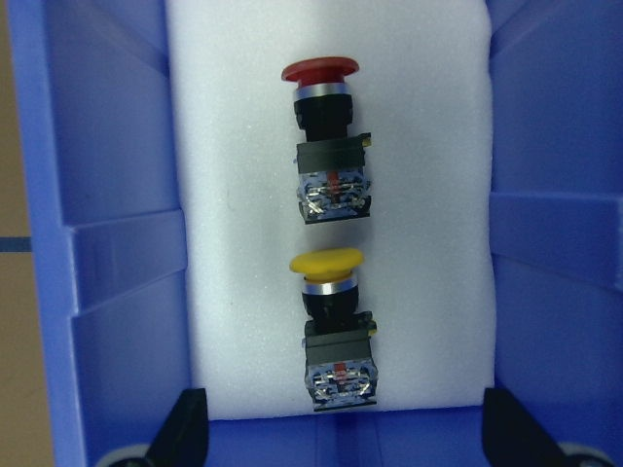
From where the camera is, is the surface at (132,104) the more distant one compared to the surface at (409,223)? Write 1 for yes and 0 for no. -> 0
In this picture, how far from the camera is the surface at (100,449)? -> The depth is 0.165 m.
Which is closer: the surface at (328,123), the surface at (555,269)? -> That would be the surface at (555,269).
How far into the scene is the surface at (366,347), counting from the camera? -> About 0.229 m from the camera.
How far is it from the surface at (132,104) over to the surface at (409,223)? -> 0.151 m
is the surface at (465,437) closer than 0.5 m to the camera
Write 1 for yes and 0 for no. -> 1
